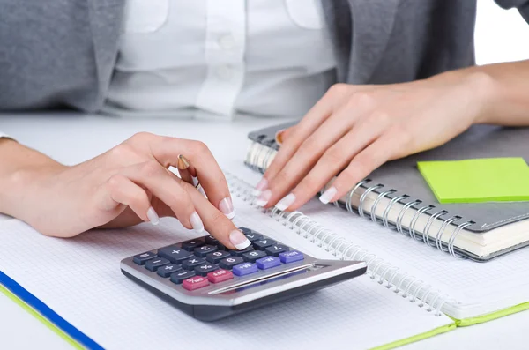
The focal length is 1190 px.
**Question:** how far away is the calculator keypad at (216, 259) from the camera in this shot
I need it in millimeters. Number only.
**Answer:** 686

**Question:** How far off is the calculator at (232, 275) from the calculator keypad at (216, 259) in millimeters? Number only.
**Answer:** 26

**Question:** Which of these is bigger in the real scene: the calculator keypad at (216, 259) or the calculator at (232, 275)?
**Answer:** calculator

